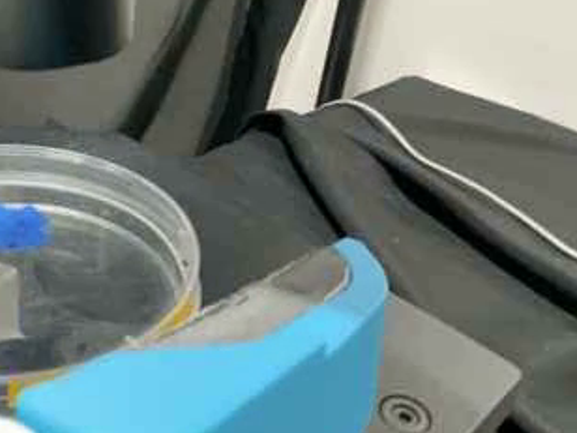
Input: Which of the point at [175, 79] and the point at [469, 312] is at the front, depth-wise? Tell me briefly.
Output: That would be the point at [469, 312].
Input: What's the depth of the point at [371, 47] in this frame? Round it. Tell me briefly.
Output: Close to 100cm.
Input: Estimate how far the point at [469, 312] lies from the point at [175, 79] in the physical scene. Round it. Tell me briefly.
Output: Roughly 56cm.
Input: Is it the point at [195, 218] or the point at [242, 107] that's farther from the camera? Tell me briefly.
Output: I'd go with the point at [242, 107].
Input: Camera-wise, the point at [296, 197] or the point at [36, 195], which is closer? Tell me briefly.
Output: The point at [36, 195], by the look of it.
